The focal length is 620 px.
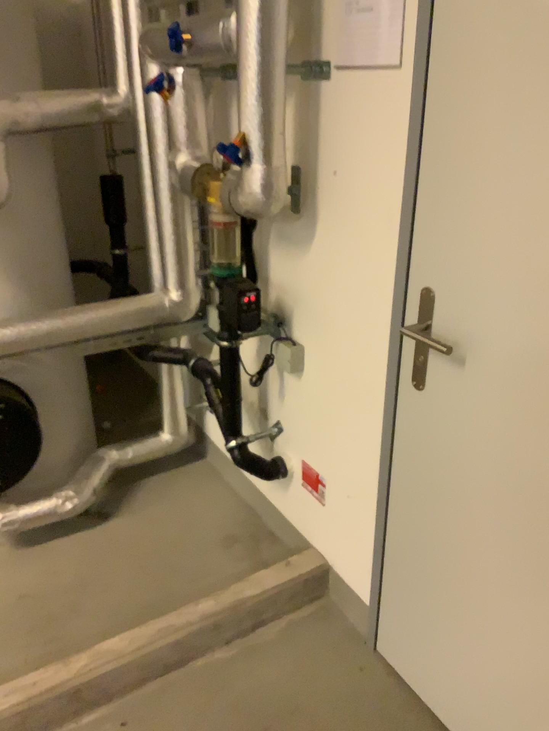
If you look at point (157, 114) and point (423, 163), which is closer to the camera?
point (423, 163)

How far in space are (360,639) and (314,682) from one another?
19cm

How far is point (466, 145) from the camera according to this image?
1077 millimetres

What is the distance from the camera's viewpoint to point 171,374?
2475mm

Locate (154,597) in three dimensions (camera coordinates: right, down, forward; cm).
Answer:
(-37, 75, 192)

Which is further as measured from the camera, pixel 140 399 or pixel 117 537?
pixel 140 399

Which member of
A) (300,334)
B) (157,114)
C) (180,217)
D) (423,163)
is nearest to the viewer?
(423,163)

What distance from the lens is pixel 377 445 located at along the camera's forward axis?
1536mm

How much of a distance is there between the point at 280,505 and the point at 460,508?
35.7 inches

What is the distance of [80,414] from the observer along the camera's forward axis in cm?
238

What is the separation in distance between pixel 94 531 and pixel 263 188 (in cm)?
140

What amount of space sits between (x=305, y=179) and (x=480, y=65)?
58 cm

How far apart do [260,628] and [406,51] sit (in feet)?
5.06

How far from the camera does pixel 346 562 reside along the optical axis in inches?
70.5

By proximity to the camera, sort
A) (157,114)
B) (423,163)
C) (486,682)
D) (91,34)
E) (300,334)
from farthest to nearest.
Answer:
(91,34) → (157,114) → (300,334) → (486,682) → (423,163)

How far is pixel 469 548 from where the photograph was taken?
4.27ft

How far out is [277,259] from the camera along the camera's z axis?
1768 mm

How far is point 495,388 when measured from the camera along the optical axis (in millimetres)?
1144

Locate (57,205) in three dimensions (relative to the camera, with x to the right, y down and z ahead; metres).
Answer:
(-0.77, -0.54, 2.18)

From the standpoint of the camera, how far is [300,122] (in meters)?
1.47

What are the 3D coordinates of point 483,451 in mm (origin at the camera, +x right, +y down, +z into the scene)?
(411, 184, 1204)

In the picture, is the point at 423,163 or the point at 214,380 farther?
the point at 214,380

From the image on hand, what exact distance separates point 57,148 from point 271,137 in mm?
1693
